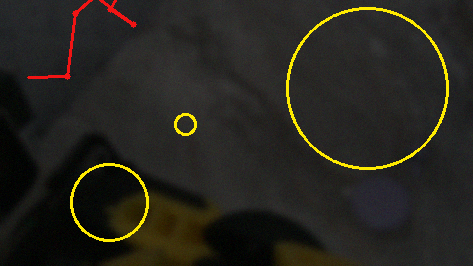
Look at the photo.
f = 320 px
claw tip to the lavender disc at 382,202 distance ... 23 centimeters.
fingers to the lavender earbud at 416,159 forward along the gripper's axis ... 18 centimeters.
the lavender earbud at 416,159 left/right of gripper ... Right.
